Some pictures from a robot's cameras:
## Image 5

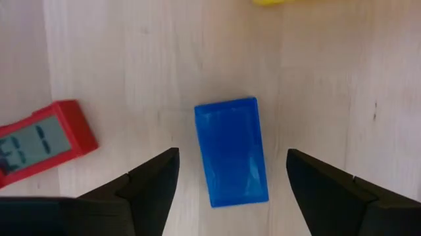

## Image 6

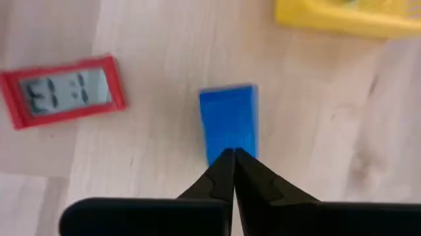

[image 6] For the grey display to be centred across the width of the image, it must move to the right.
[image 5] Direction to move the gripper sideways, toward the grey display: left.
